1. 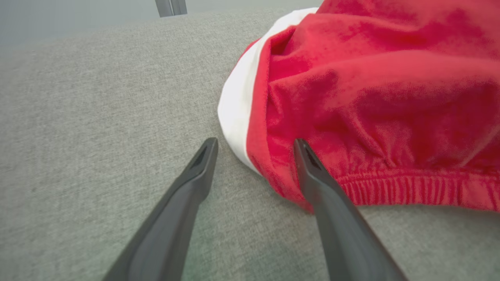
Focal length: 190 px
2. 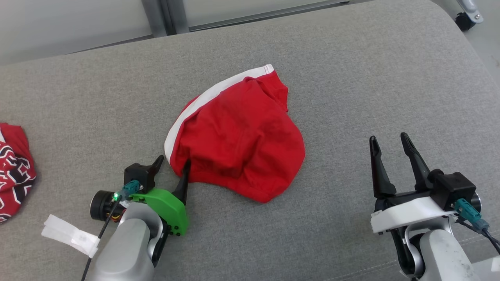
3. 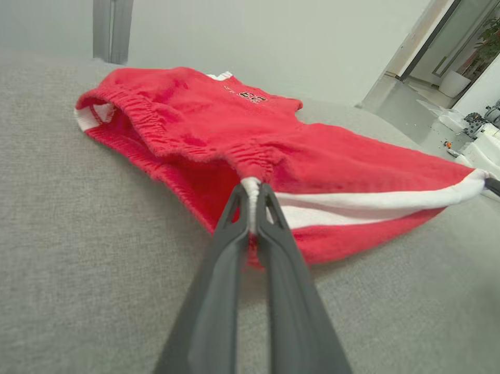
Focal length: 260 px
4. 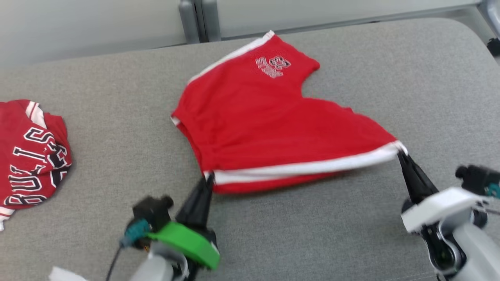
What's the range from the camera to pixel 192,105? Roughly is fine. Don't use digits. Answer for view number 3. Two hundred thirty-four millimetres
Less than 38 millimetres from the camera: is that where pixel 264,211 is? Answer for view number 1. No
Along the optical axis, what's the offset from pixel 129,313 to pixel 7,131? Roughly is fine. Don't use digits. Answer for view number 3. Forty-two millimetres
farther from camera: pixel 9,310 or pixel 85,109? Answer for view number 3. Pixel 85,109
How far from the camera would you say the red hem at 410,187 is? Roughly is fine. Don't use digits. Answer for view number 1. Ninety-six millimetres
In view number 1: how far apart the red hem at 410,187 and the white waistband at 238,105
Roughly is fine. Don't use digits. One hundred millimetres
